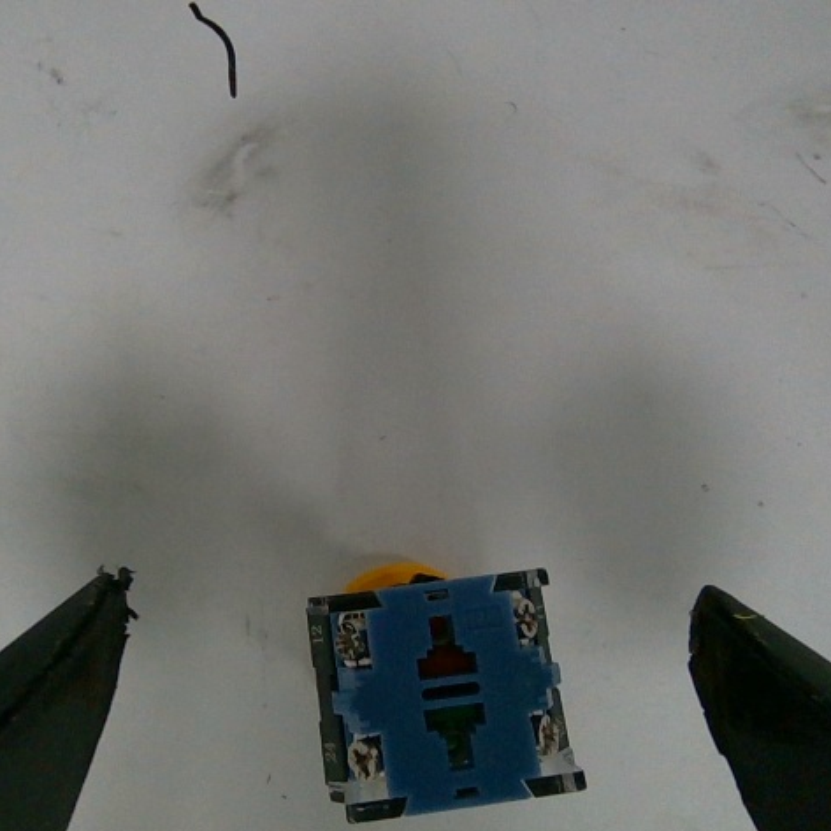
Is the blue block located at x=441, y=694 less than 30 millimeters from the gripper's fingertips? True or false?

true

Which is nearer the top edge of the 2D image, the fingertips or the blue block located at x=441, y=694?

the fingertips

